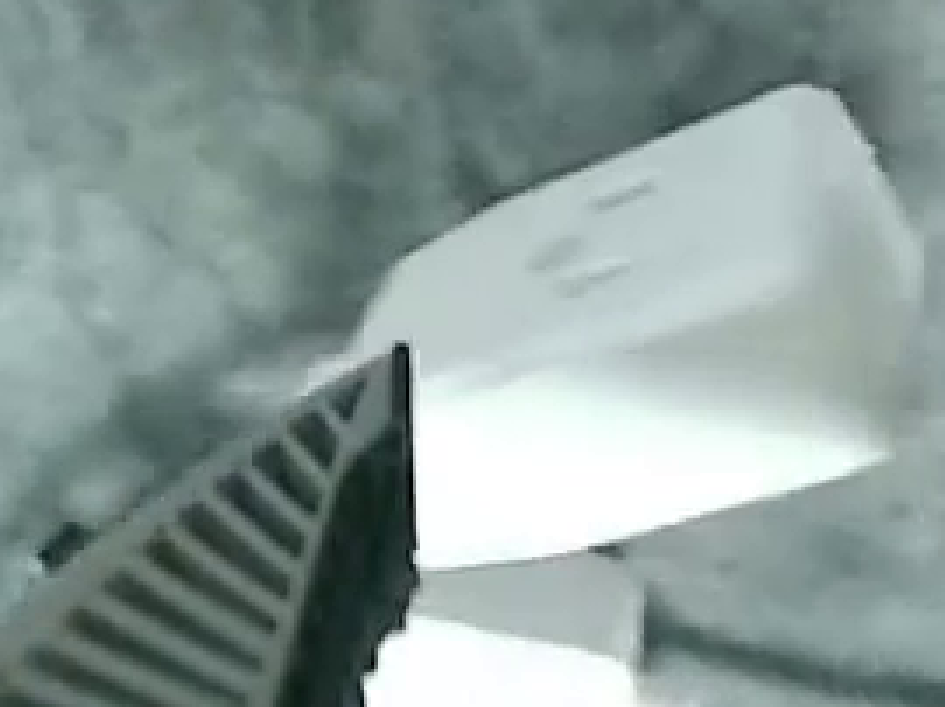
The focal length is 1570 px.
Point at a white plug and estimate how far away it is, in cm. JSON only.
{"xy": [652, 341], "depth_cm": 13.1}
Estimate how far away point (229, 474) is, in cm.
10.7
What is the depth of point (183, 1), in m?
0.159
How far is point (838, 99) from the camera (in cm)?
15.0
